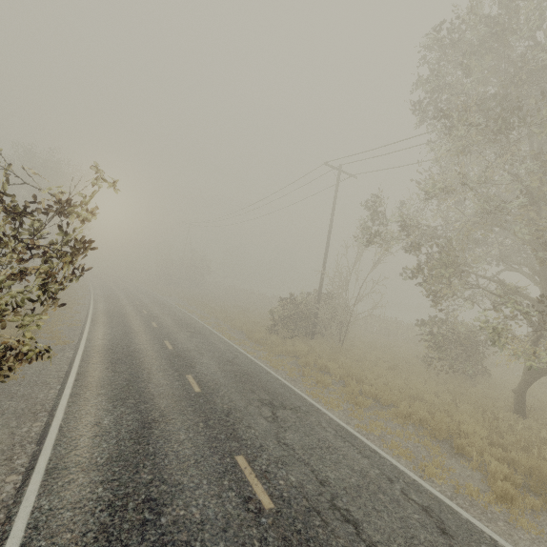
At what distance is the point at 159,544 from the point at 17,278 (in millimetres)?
4283

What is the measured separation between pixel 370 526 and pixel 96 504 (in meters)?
4.48

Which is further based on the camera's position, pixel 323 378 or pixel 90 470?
pixel 323 378

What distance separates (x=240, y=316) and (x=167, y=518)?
876 inches

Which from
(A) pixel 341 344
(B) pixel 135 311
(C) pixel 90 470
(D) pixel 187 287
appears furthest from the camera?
(D) pixel 187 287

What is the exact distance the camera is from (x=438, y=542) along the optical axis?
5046 mm

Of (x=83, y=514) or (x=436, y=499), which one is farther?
(x=436, y=499)

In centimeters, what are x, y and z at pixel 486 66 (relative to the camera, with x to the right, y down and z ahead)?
(608, -593, 893)

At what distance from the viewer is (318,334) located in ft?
71.6

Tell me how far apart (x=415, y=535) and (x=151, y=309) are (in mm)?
23388

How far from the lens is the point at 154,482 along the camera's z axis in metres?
5.43

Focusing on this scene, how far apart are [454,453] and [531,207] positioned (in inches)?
307

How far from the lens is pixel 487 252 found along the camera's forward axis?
48.9 ft

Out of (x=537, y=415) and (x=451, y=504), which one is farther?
(x=537, y=415)

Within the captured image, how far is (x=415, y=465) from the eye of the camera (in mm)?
7581

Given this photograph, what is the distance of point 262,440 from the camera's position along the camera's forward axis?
726 cm

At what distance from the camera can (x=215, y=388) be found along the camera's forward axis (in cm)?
1006

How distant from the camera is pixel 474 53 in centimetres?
919

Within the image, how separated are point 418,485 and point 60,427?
26.4ft

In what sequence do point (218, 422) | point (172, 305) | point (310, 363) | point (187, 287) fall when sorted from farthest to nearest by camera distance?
point (187, 287), point (172, 305), point (310, 363), point (218, 422)

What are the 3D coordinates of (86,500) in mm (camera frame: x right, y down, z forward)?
(-3063, 3713, 4880)

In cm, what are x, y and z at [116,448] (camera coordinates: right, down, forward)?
(-330, 368, 630)

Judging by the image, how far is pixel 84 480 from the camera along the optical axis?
5.31m
